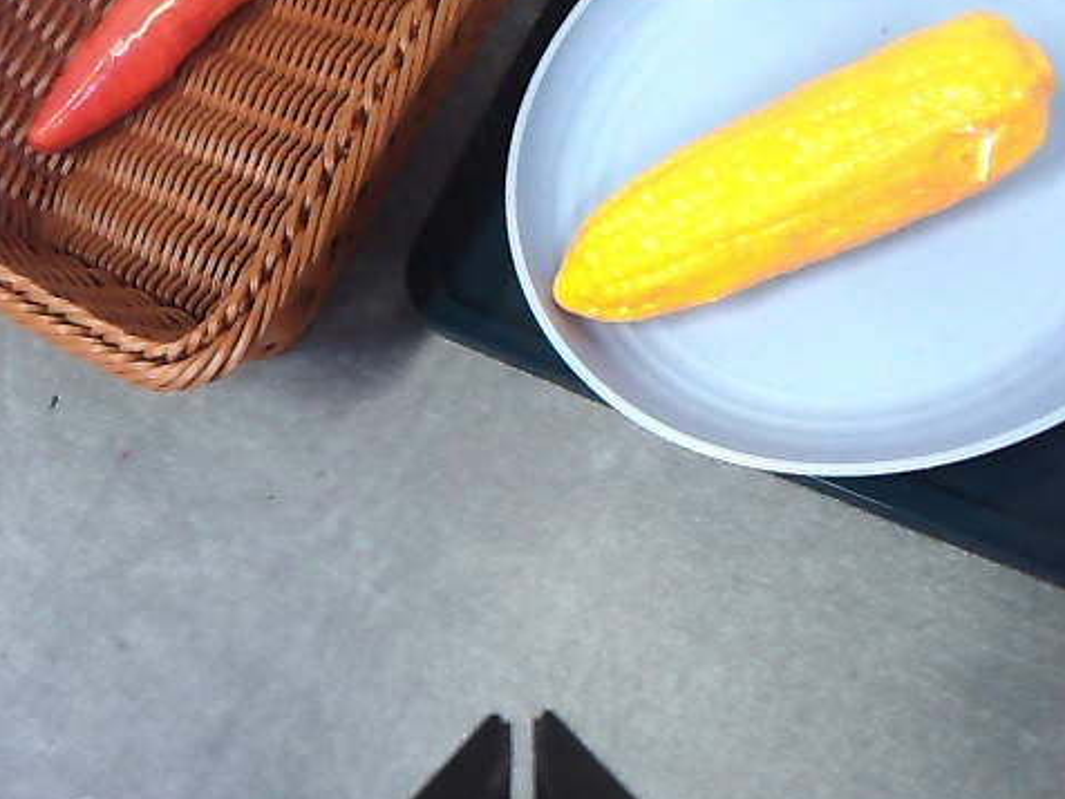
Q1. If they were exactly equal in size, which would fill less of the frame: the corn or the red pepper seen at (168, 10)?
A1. the red pepper

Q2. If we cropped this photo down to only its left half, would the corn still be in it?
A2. no

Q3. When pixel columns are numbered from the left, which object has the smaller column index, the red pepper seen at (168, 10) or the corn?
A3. the red pepper

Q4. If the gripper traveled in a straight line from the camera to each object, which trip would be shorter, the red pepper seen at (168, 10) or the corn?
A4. the corn

